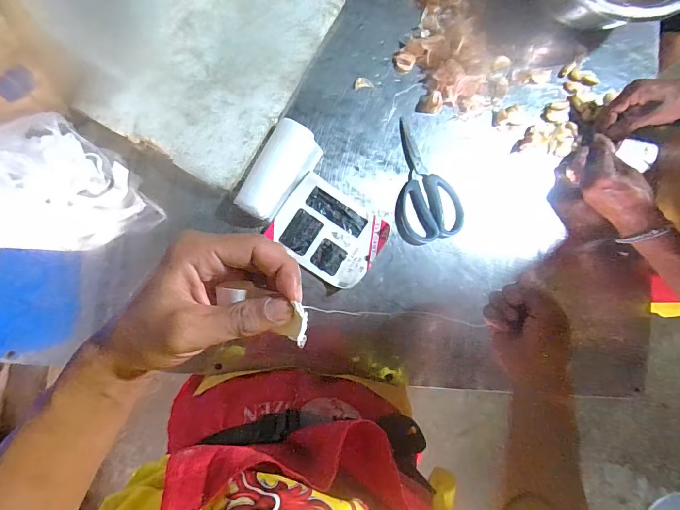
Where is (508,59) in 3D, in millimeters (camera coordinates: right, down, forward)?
(262, -303, 582)

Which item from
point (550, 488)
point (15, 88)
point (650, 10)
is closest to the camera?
point (550, 488)

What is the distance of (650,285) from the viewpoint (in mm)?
567

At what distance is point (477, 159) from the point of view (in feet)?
1.936

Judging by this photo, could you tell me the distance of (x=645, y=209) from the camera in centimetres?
51.6

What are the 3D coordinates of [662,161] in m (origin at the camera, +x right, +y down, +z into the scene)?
(0.558, -0.161, 0.648)

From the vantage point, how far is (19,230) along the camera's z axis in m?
0.485

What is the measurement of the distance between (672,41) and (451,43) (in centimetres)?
92.8

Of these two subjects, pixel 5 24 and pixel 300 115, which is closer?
pixel 5 24

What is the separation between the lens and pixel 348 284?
542 millimetres

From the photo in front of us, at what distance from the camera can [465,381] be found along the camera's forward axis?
0.565 metres

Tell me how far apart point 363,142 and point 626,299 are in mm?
500

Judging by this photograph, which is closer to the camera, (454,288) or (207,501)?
(207,501)

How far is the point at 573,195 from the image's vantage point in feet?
1.934

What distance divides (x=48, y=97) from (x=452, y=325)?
632 millimetres

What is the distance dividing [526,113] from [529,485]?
50.6 centimetres

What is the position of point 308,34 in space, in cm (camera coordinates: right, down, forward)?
(-4.5, -31.4, 53.2)

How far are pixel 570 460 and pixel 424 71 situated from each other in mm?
530

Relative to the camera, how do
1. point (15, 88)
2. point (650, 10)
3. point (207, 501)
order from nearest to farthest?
point (207, 501), point (15, 88), point (650, 10)

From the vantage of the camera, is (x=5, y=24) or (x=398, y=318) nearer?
(x=5, y=24)

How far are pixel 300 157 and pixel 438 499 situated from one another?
17.28 inches

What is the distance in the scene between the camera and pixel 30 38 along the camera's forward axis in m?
0.411

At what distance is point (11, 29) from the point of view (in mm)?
389
